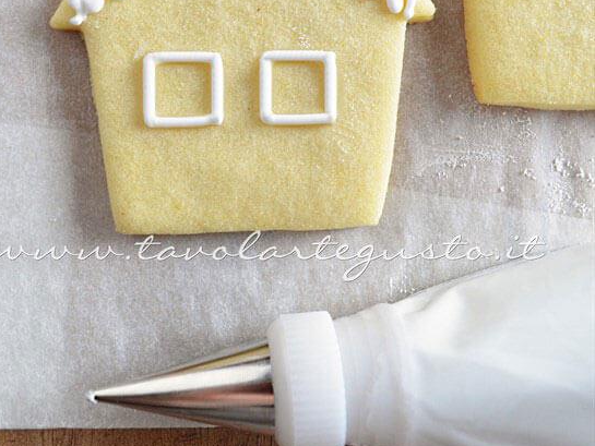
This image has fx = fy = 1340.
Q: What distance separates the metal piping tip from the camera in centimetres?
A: 25.4cm
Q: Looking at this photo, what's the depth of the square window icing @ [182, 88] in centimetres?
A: 27.4cm
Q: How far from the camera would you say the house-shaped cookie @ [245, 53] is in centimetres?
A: 27.5cm
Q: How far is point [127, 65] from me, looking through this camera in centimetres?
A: 27.3cm
